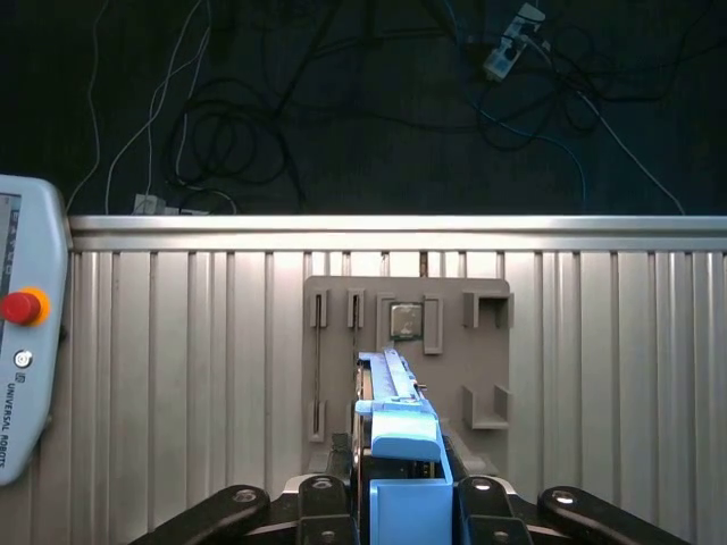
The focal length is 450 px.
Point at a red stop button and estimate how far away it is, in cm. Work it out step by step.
Location: (18, 307)
Edges: (20, 292), (20, 324)
Apparent span = 324 - 292 = 32 px
Physical span ≈ 2.9 cm
Depth = focal length · physical span / apparent span = 450 · 2.9 / 32 = 40.8 cm
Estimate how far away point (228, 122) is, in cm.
128.5
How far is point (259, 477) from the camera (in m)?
0.46
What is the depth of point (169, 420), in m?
0.46
